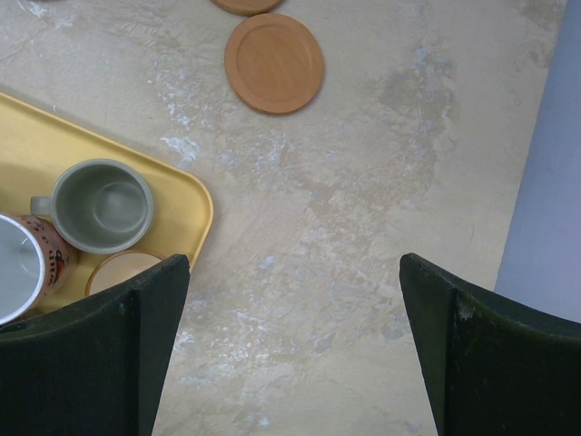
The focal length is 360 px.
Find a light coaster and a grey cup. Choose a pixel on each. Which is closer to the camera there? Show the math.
Light coaster: at (274, 62), depth ~ 32.0 cm
Grey cup: at (103, 204), depth ~ 28.7 cm
Depths: 28.7 < 32.0
Closer to the camera: grey cup
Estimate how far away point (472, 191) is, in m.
0.374
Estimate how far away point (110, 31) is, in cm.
29.5
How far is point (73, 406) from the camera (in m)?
0.074
